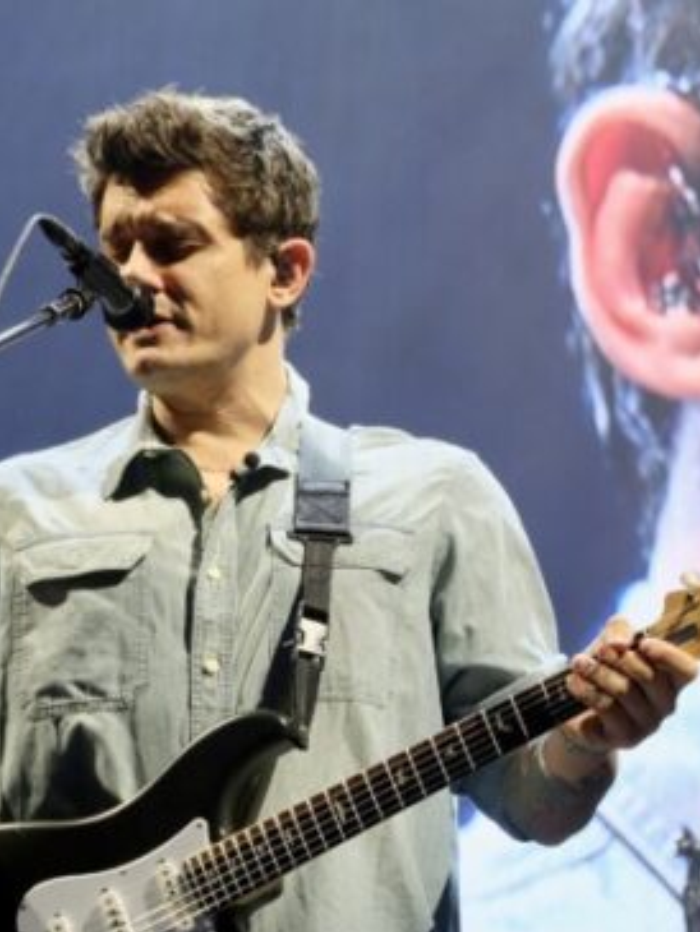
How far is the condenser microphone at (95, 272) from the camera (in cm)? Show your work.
Opposite edges: (36, 223), (154, 319)
Actual size across the line of sight ≈ 14.0 cm
Size in the image = √((154 - 36)² + (319 - 223)²) = 152 px
Focal length ≈ 5910 px
Distance from the camera = focal length · actual size / size in the image = 5910 · 14.0 / 152 = 544.3 cm
